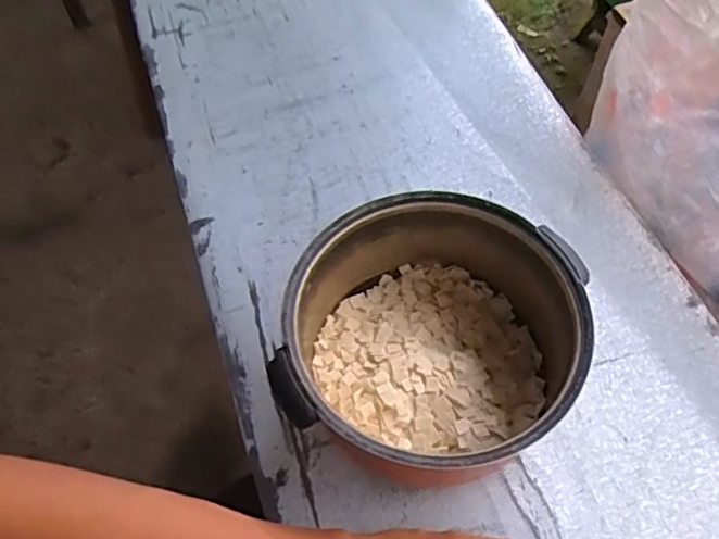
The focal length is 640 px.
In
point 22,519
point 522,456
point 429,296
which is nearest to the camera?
point 22,519

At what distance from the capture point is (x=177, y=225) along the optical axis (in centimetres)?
157.2

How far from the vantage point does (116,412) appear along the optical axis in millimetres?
1337

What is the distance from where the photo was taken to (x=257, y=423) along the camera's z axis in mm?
527

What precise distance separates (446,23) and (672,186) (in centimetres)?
35.4

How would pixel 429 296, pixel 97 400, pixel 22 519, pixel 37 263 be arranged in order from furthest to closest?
pixel 37 263, pixel 97 400, pixel 429 296, pixel 22 519

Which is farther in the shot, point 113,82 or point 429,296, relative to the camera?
point 113,82

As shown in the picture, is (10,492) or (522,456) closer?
(10,492)

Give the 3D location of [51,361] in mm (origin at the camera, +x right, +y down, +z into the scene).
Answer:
(-661, 197, 1378)

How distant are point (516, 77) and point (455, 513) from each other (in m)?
0.485

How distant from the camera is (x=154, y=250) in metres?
1.534

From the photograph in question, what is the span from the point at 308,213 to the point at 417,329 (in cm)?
18.1

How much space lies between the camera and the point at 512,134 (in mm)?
689

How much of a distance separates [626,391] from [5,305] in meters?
1.349

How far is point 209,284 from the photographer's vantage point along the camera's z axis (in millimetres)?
598

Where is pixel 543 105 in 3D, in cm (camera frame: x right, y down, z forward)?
(20.5, -18.2, 71.3)

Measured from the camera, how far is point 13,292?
4.754 ft

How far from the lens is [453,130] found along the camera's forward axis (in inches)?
27.47

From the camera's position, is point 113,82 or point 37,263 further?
point 113,82

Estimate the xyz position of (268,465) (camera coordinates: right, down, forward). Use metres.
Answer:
(-0.071, 0.154, 0.504)

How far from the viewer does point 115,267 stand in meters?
1.499

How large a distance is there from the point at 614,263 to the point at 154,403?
3.347ft

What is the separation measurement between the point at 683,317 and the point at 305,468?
1.146 feet
